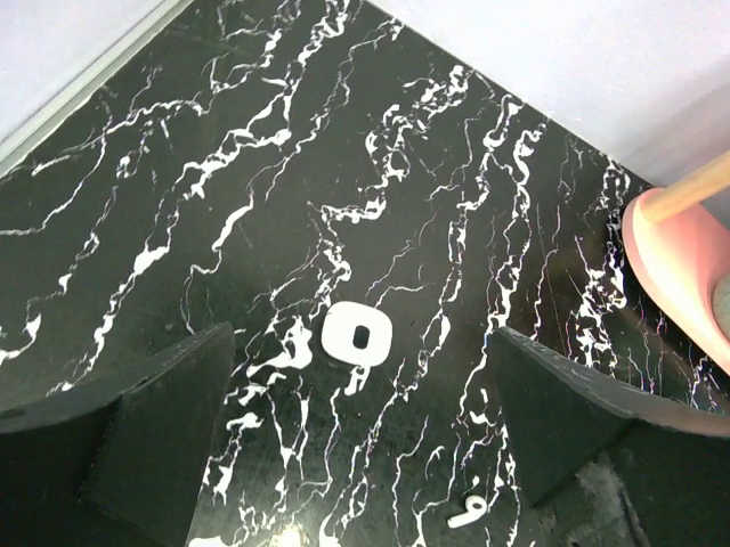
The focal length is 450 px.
Does the camera see point x=229, y=172 from a shorter distance than point x=368, y=50?
yes

Is point x=493, y=155 further away from the camera than point x=437, y=452?
yes

Find the distance between point x=229, y=172 and point x=368, y=50. Give it in mm. No need to be exact. Spell it out.
two hundred thirty-two millimetres

Is it the case that point x=242, y=364 is closer to the camera than point x=176, y=106?
yes

